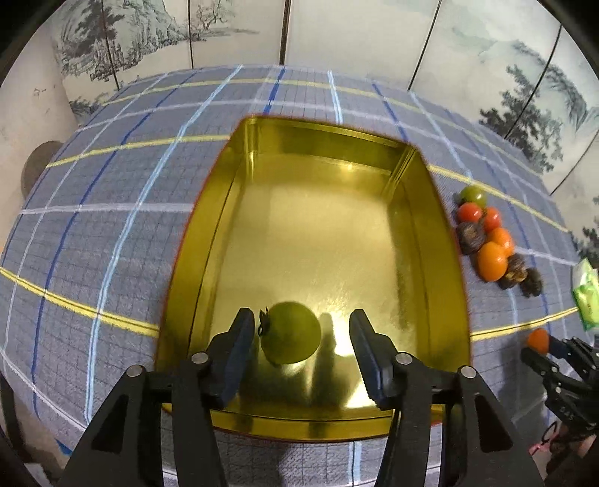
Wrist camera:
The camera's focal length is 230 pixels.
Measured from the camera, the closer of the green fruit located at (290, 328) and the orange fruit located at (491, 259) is the green fruit.
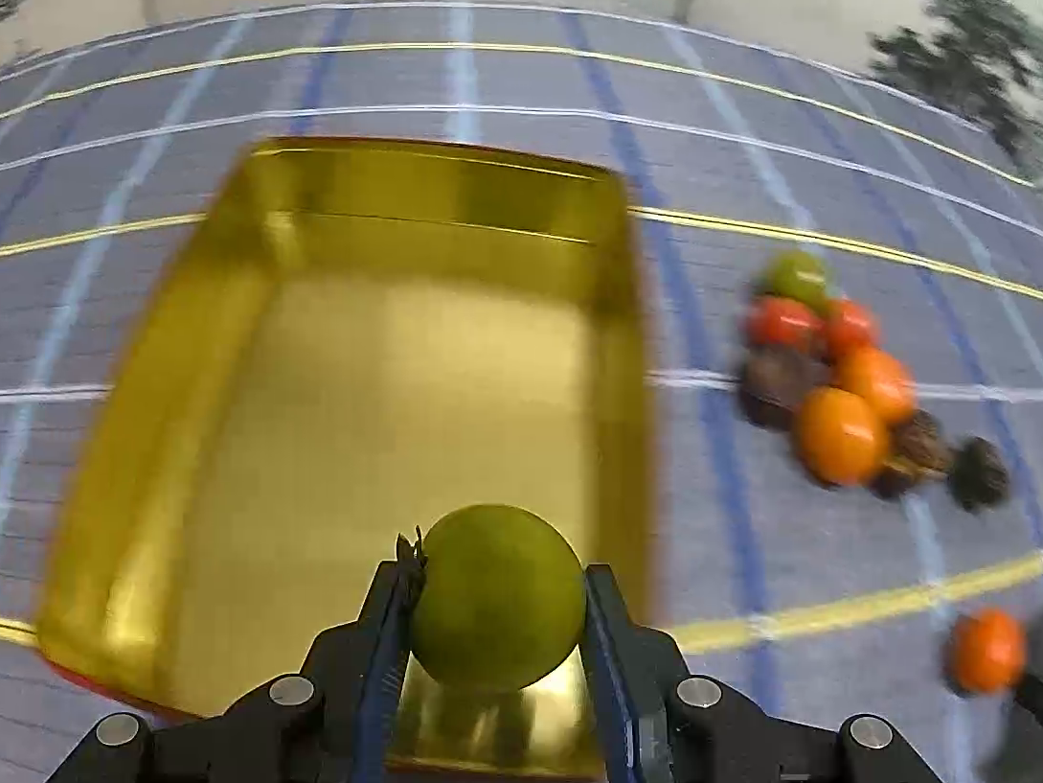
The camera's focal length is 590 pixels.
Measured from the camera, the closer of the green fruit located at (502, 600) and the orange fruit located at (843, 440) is the green fruit.
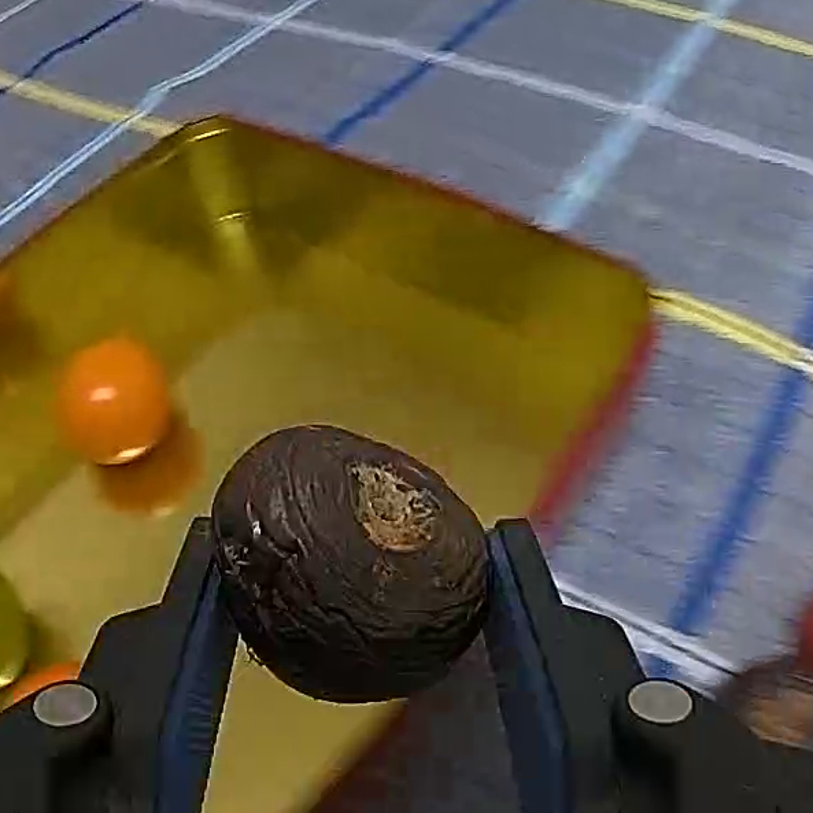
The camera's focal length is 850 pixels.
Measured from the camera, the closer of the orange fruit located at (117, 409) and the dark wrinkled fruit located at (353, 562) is the dark wrinkled fruit.
